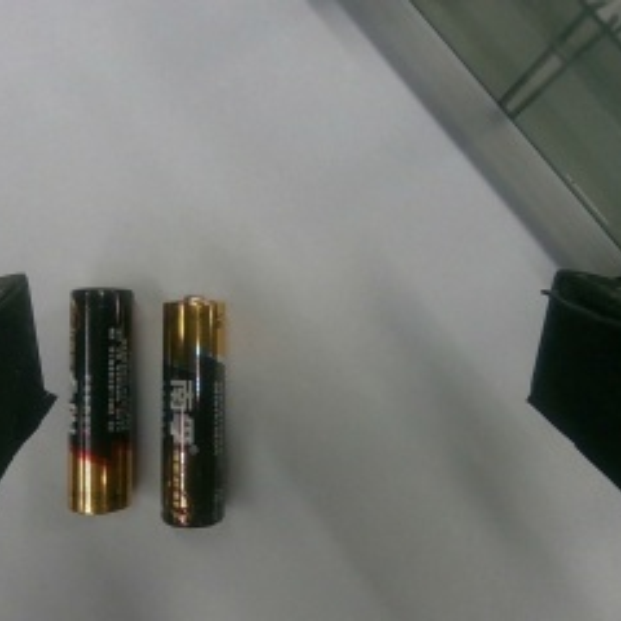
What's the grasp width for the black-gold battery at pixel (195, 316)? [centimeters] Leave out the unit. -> 1.3
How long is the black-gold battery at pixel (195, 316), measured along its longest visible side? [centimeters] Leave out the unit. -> 4.9
